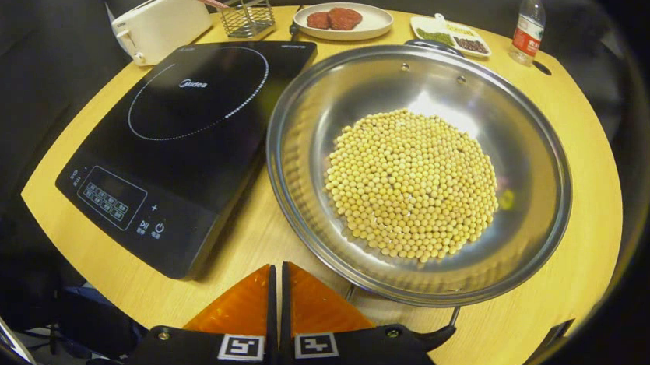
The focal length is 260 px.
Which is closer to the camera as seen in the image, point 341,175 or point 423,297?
point 423,297

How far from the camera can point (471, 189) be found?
0.727 ft

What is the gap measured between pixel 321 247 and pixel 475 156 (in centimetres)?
20.1

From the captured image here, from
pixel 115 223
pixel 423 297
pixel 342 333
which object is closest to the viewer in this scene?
pixel 342 333

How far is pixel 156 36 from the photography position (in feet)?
1.074

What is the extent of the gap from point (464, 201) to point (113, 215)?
13.33 inches

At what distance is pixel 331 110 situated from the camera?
0.246 m

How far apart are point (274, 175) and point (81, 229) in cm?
30.2

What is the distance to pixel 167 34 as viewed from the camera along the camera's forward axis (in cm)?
34.9

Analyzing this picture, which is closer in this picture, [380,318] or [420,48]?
[380,318]

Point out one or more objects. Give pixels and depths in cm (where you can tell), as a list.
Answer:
- black induction cooktop (179,135): 22.3 cm
- steel pot (522,135)
- bottle (528,26)
- wire basket (250,15)
- divided dish (449,36): 38.7 cm
- white toaster (159,22): 31.4 cm

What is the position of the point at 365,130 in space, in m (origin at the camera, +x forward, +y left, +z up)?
(0.256, -0.044, 0.061)

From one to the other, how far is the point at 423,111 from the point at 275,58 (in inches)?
8.04

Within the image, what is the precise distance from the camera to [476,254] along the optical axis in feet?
0.608

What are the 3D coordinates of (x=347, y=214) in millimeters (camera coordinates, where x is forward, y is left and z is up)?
(215, -20, -31)

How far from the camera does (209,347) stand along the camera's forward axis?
0.188 ft

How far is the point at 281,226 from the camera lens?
9.20 inches

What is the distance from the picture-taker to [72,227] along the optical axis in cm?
21.1
